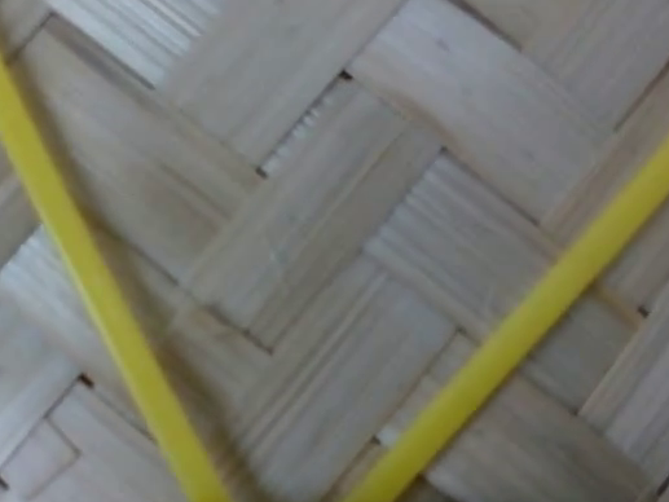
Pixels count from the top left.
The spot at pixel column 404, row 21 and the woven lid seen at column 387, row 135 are 1.2 cm apart.
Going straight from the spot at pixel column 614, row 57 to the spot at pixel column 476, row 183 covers 1.8 cm.
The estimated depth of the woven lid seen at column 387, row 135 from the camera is 11.9 cm.
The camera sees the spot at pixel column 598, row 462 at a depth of 11.5 cm.
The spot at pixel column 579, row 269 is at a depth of 11.8 cm.
